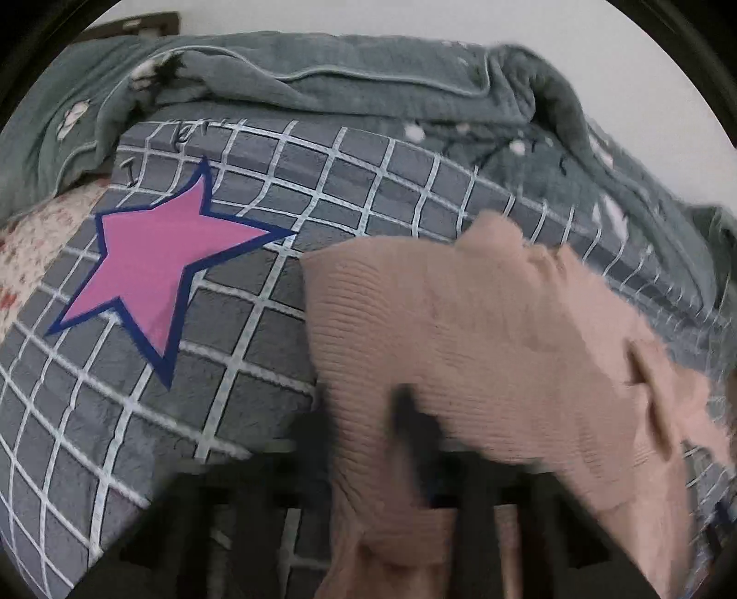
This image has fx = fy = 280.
What's the camera's distance to the spot at pixel 158,300? A rough figure will do.
=> 0.13 m
At what distance from the camera does the spot at pixel 289,175 appear? A rough figure will do.
=> 0.20 m
For the spot at pixel 570,194 and the spot at pixel 332,418, how much farther from the camera is the first? A rough figure will do.
=> 0.12 m
